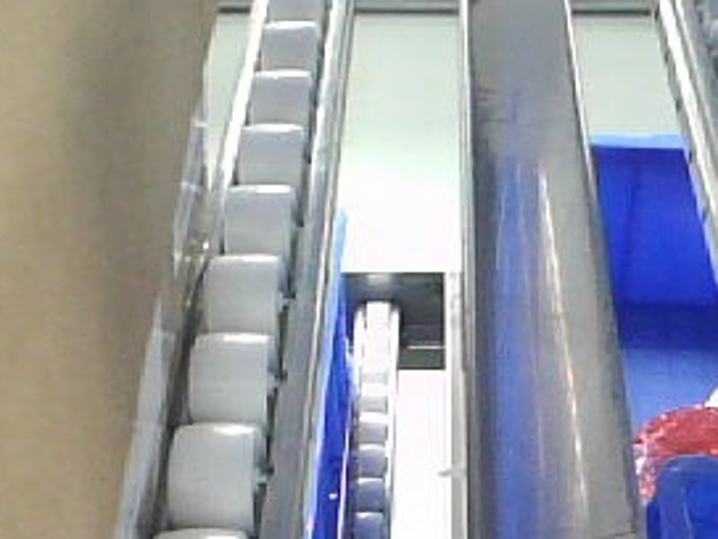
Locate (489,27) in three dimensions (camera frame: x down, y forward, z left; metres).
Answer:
(-0.087, 0.479, -0.047)

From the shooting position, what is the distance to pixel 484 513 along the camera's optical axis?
295mm

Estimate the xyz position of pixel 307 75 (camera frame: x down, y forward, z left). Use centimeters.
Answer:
(-7.1, 48.6, 1.9)

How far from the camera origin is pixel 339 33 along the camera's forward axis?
0.515 m

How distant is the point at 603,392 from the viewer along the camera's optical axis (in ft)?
1.040

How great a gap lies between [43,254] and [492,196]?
223 millimetres

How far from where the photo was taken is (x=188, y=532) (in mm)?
317

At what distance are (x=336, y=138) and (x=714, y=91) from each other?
0.436 feet

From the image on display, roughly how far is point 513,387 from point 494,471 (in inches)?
1.17

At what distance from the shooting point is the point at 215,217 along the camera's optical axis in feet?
1.380

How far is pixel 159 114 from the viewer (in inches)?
11.18

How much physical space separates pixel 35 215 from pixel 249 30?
330 mm

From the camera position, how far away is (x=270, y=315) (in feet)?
1.251

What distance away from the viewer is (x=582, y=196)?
392 millimetres

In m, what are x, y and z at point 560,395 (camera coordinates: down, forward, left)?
(0.031, 0.319, -0.050)

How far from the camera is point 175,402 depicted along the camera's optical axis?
0.353 meters

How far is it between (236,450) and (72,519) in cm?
13.3

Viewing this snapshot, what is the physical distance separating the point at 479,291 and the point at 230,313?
2.86 inches
